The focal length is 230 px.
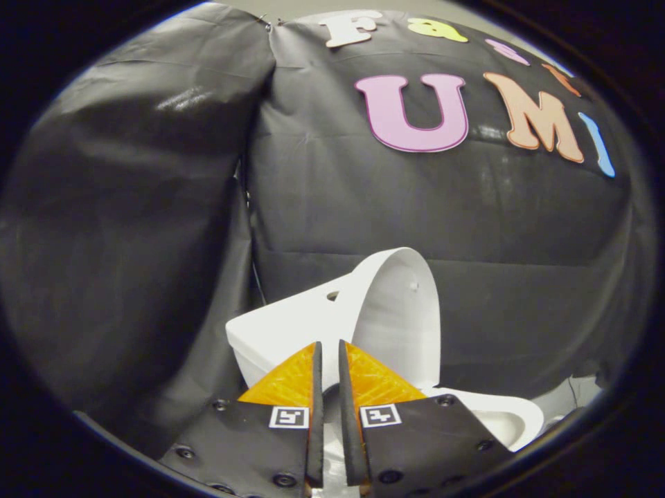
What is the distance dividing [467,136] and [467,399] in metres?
0.73

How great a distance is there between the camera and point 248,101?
487 millimetres

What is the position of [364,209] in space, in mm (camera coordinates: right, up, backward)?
(83, 121, -586)

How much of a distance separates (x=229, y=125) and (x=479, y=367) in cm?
113.5

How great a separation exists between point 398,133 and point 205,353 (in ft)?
2.50

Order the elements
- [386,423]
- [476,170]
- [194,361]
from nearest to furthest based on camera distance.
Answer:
1. [386,423]
2. [194,361]
3. [476,170]

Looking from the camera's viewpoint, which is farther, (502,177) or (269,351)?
(502,177)

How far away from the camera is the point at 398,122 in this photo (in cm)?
49.9

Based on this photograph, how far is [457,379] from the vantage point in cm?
57.7

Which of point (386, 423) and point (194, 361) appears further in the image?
point (194, 361)

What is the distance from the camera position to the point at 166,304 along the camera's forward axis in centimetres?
33.3

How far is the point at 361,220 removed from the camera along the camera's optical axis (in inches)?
23.37

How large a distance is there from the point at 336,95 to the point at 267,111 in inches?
8.78

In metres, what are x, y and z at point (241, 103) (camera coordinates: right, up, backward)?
(-0.249, 0.466, -0.463)

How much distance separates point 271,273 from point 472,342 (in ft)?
2.26

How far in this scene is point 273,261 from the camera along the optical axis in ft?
2.21

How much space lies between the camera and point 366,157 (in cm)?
55.7

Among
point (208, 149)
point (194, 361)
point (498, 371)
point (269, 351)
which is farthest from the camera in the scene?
point (498, 371)

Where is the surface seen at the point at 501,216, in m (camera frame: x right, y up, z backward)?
(0.439, 0.104, -0.468)

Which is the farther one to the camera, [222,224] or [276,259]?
[276,259]

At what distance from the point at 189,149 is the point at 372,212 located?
0.48m

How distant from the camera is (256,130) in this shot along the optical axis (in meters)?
0.59

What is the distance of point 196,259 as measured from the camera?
0.42 metres
